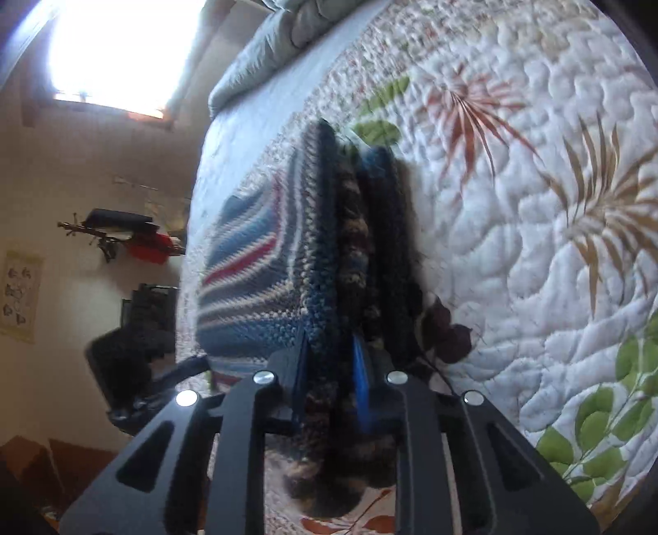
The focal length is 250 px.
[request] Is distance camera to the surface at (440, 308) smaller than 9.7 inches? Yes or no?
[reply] yes
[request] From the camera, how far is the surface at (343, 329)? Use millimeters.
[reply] I'd say 126 millimeters.
